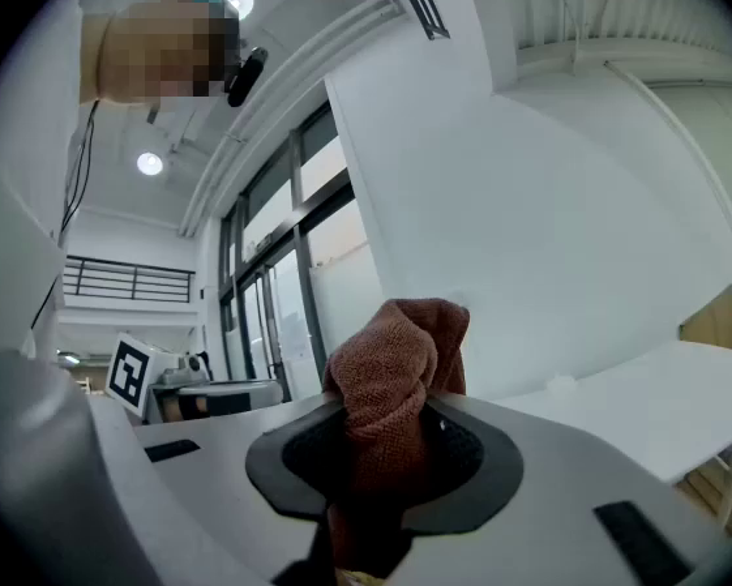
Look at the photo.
How much farther into the scene does point (324, 315) lie than point (371, 166)?
A. 0.307 m B. 0.638 m C. 1.326 m D. 2.754 m
B
Estimate how far the cloth @ (396, 353) lies from point (324, 315) in the physical scene.
A. 1.870 m B. 1.266 m
A
I'm trying to figure out how much farther back point (300, 299) is than the cloth @ (396, 353). Any idea?
A. 1.968 m B. 4.095 m
A
What is the distance between point (300, 299) and point (555, 321), measured point to point?
A. 3.798 m B. 12.873 m C. 6.992 m D. 2.063 m
D
What's the range from the camera to point (402, 259)?
A. 1.075 m B. 1.848 m
A
What distance is there between point (410, 135) and point (402, 259)?
A. 0.880 m B. 1.581 m
A
Compared with point (410, 135), is point (555, 321) farther from the camera?
A. No B. Yes
A
